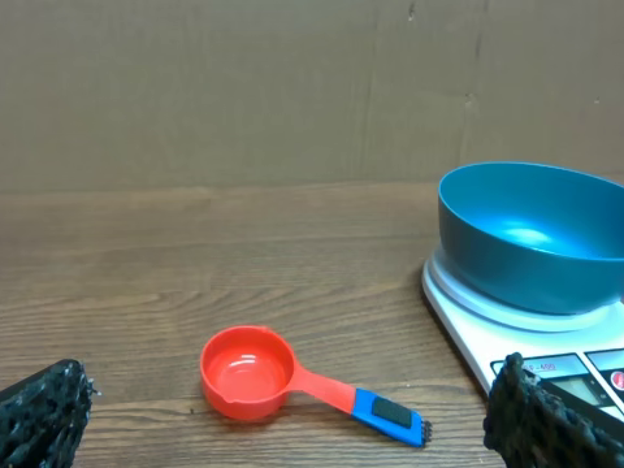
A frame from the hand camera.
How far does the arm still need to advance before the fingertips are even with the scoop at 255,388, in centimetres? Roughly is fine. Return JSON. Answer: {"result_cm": 14}
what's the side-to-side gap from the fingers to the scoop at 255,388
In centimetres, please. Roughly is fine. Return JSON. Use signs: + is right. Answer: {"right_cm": -3}
